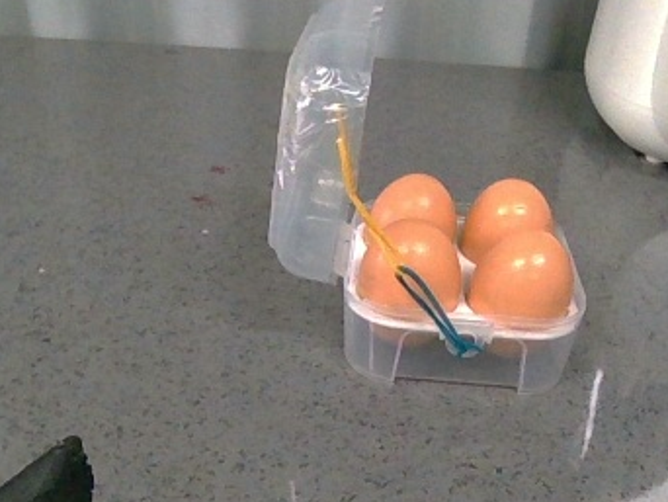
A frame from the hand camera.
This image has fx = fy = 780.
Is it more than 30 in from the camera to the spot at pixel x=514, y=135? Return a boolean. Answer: False
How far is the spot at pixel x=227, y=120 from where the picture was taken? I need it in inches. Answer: 23.4 in
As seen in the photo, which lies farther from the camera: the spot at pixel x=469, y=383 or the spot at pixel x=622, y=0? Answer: The spot at pixel x=622, y=0
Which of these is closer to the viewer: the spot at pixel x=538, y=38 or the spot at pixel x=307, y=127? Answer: The spot at pixel x=307, y=127
